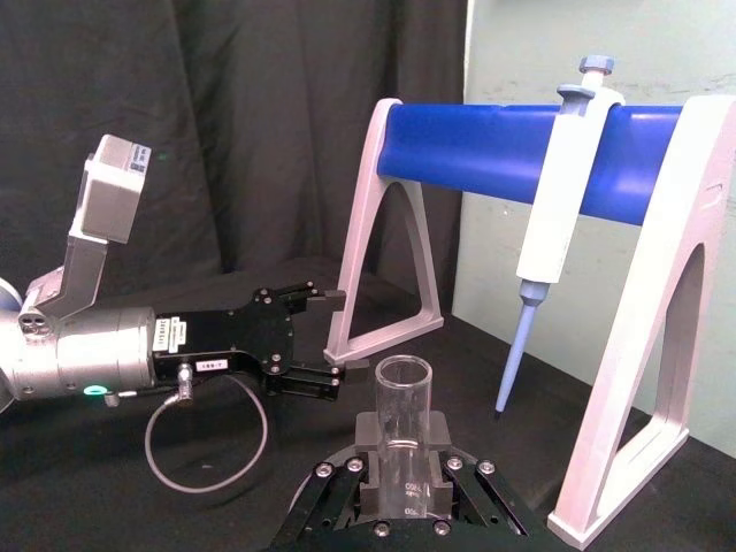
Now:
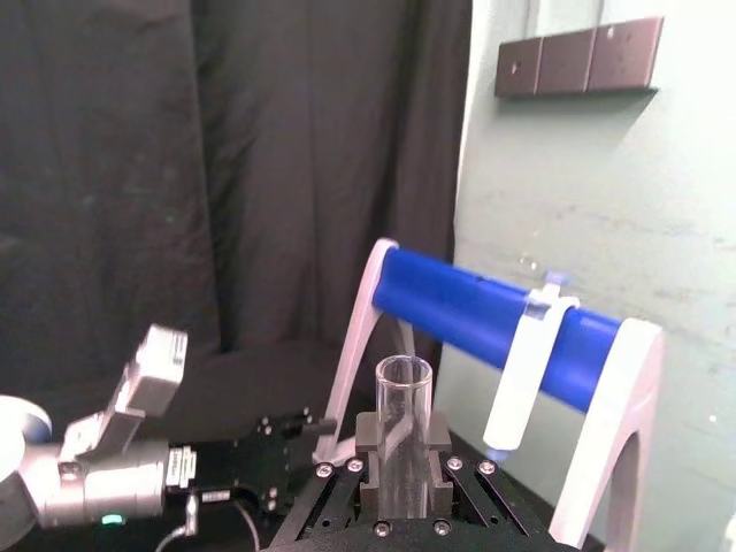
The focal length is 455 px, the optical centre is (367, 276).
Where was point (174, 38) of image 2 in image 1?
out of view
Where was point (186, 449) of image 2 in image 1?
[175, 318]
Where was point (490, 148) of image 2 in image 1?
[499, 31]
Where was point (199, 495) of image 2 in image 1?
[192, 363]
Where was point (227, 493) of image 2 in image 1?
[224, 363]
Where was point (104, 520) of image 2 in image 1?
[86, 391]
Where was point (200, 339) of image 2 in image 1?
[199, 256]
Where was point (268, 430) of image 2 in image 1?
[268, 300]
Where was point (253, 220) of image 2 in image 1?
[244, 124]
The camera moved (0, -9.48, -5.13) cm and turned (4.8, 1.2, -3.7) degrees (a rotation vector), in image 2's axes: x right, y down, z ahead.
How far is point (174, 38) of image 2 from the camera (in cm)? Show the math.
Same point in image 1: out of view, so can't triangulate
Depth ≈ 61.2 cm
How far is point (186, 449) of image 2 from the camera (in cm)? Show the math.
Same point in image 1: (175, 318)
Lens distortion: small
Corrected for the turn = (175, 318) rotated by (-4.8, -1.2, 3.7) degrees = (158, 344)
Disparity in y = 344 - 449 = -105 px
Pixels from centre = 344 - 276 = 68 px
Depth = (focal length · move down - pixels from centre · move ahead) / disparity = (455 · (-9.48) - 68 · (-5.13)) / (-105) = (-4313.4 - (-348.84)) / (-105) = -3964.56 / (-105) = 37.8 cm
